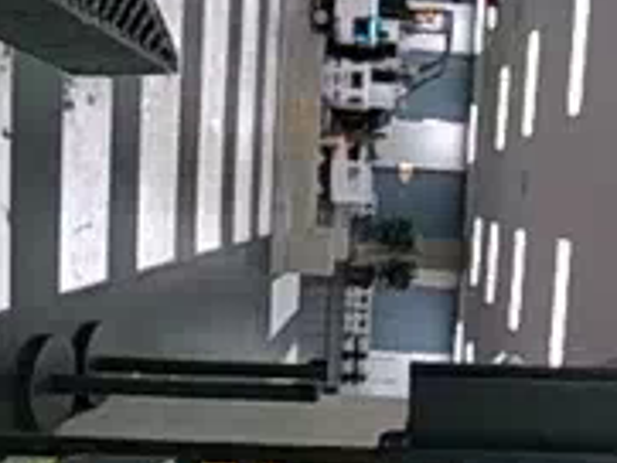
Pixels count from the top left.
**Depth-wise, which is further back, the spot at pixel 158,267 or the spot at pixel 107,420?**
spot at pixel 158,267

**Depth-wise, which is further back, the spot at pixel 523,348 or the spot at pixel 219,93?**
spot at pixel 523,348

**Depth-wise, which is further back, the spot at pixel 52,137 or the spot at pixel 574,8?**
spot at pixel 574,8

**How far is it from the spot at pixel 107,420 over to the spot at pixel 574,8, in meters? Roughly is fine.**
6.0

